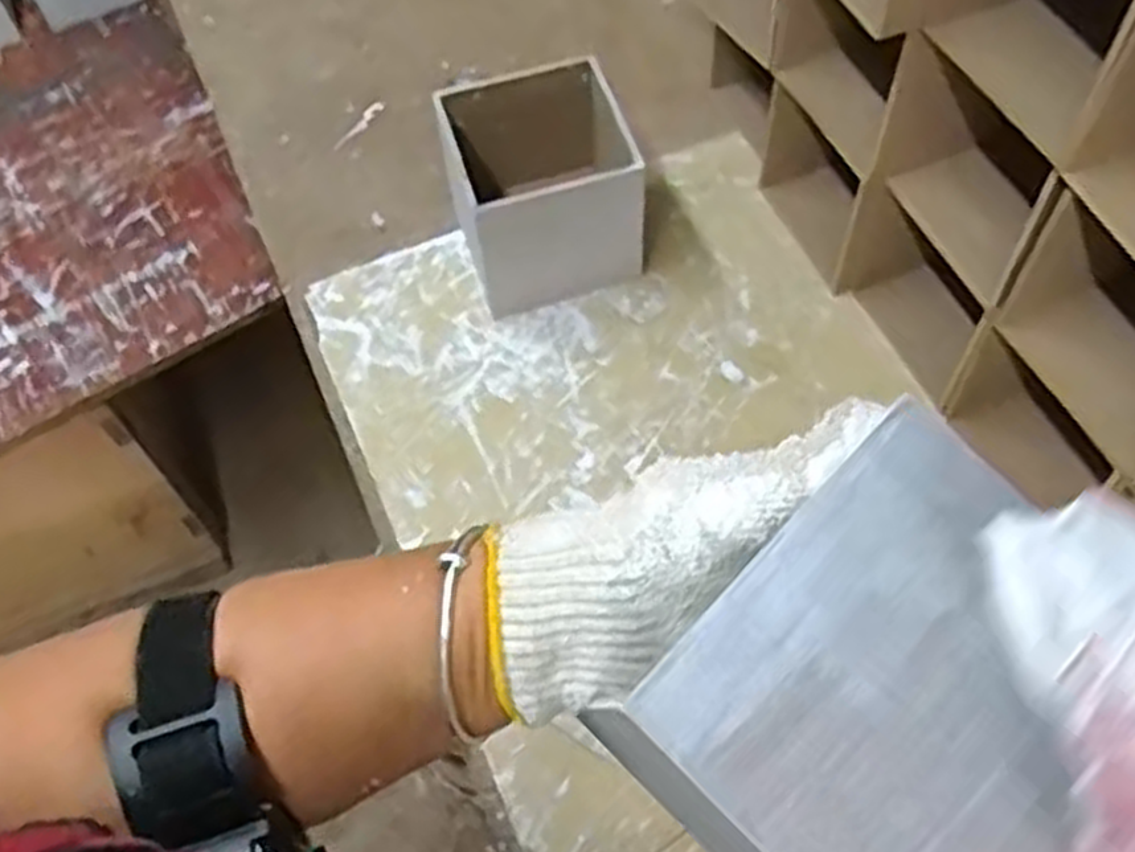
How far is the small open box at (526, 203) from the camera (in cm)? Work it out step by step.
Opposite edges: (524, 70), (580, 295)
Real size ≈ 15.8 cm
Apparent size = √((580 − 524)² + (295 − 70)²) = 232 px
Focal length ≈ 1040 px
Depth = focal length × real size ÷ apparent size = 1040 × 15.8 ÷ 232 = 70.8 cm
